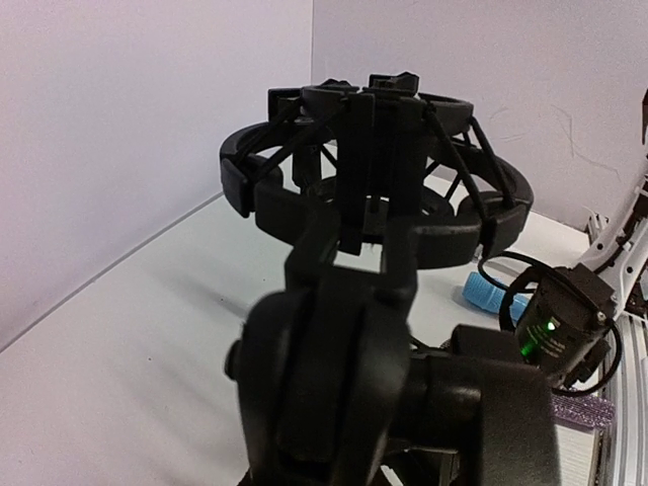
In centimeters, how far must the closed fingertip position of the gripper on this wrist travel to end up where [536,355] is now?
15.9

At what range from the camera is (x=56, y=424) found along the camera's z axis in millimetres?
274

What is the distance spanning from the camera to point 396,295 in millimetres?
57

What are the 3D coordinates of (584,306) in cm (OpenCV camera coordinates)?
(15.6, 4.0, 15.4)

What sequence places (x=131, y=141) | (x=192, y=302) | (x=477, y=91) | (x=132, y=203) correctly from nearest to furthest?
1. (x=192, y=302)
2. (x=131, y=141)
3. (x=132, y=203)
4. (x=477, y=91)

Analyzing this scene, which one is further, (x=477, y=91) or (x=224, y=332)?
(x=477, y=91)

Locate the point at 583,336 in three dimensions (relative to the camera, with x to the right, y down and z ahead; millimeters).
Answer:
(148, 55, 144)

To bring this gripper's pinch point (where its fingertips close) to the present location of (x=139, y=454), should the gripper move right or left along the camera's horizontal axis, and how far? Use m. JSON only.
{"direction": "left", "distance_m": 0.177}

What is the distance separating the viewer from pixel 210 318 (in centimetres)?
41.8

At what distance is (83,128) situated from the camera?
0.395m

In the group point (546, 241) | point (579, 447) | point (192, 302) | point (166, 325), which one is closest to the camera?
point (579, 447)

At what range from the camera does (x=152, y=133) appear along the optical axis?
1.651 feet

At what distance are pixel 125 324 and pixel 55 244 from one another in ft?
0.552

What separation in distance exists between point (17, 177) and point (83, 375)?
10.53 inches

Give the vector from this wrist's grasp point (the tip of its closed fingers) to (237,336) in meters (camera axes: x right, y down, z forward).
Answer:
(-0.093, 0.067, 0.306)

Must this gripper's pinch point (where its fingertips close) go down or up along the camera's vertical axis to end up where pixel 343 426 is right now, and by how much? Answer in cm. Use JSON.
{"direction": "up", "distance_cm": 2.5}

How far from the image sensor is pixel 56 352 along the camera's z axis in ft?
1.148

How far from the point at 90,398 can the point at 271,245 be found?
13.58 inches

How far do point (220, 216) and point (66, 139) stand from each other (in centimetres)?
29.9

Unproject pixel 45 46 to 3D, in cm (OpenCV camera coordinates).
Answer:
(-34.0, -24.1, 29.5)

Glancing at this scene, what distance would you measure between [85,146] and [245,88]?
35.1cm

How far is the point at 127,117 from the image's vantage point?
1.482 feet

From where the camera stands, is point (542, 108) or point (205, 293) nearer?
point (205, 293)

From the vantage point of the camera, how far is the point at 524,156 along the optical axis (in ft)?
2.105

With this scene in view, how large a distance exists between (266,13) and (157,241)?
1.640ft

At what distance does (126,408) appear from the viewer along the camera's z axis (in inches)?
12.12
